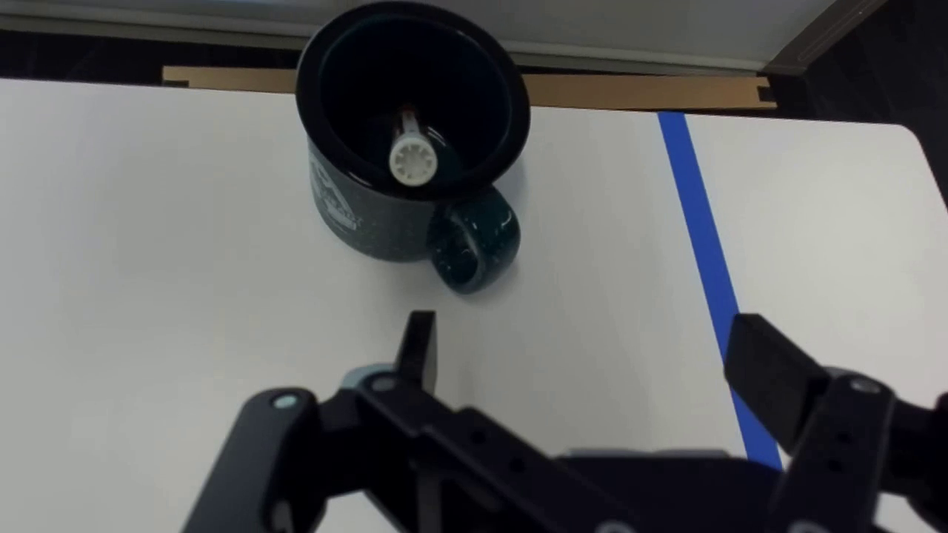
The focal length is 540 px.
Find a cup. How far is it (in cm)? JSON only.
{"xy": [400, 58], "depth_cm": 27.5}
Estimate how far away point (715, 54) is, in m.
1.534
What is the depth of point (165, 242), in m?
0.278
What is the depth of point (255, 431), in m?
0.098
